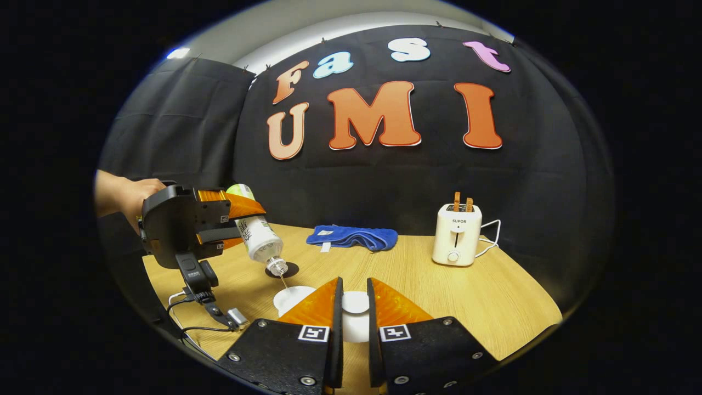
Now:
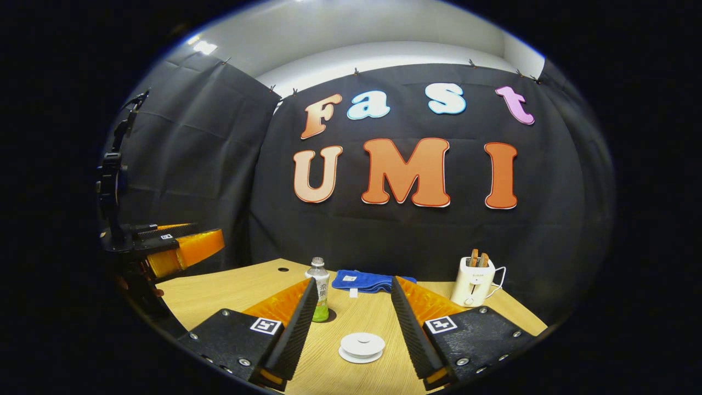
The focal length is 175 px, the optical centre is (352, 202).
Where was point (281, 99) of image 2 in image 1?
[255, 75]
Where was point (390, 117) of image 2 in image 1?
[353, 70]
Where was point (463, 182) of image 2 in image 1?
[434, 121]
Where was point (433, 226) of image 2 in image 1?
[406, 168]
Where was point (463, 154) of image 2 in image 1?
[431, 94]
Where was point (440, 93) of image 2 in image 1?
[403, 46]
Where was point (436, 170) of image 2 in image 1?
[402, 109]
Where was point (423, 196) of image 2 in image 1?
[391, 136]
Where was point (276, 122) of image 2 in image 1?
[251, 96]
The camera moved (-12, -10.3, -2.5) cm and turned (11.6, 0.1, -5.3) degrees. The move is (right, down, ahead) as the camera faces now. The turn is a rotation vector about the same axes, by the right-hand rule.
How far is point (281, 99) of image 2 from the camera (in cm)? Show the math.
Same point in image 1: (255, 75)
Lens distortion: too large to triangulate
Estimated depth ≈ 134.6 cm
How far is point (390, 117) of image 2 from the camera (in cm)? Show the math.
Same point in image 1: (353, 70)
Lens distortion: too large to triangulate
Estimated depth ≈ 76.7 cm
